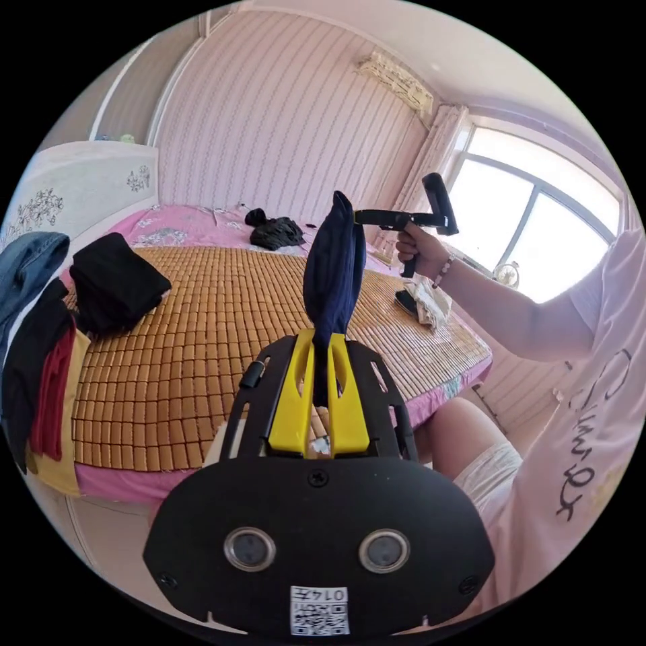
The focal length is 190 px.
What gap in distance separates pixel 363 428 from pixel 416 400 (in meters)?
0.467

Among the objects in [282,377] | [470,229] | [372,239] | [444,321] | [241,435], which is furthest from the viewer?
[372,239]

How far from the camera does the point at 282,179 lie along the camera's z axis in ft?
4.543

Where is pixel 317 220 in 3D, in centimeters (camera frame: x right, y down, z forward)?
(-7.0, -114.5, 180.5)

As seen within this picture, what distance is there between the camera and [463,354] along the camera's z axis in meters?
0.758

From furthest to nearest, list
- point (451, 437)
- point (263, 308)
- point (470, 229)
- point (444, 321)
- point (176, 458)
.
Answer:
point (470, 229), point (444, 321), point (263, 308), point (451, 437), point (176, 458)

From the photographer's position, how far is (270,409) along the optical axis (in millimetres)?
71

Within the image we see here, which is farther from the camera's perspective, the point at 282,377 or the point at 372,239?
the point at 372,239

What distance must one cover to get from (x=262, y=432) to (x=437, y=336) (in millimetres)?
905

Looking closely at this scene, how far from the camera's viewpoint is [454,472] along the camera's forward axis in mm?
264

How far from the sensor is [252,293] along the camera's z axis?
1.762 feet

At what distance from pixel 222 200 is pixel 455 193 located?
2.515 meters

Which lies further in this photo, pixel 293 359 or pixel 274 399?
pixel 293 359

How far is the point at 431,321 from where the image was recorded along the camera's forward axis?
0.769 metres

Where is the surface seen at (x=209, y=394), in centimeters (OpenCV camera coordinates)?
(-19.6, 11.1, 27.9)

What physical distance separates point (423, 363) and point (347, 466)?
0.627 meters

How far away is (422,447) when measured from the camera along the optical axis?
1.495 ft

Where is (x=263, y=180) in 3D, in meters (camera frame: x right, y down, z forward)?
(-0.542, -1.324, 1.323)

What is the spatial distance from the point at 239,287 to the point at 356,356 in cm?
53.8

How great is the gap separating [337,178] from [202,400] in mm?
2104

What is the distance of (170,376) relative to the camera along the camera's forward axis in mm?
268

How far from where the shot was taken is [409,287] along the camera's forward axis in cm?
87.3

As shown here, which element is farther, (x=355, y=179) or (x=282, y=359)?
(x=355, y=179)
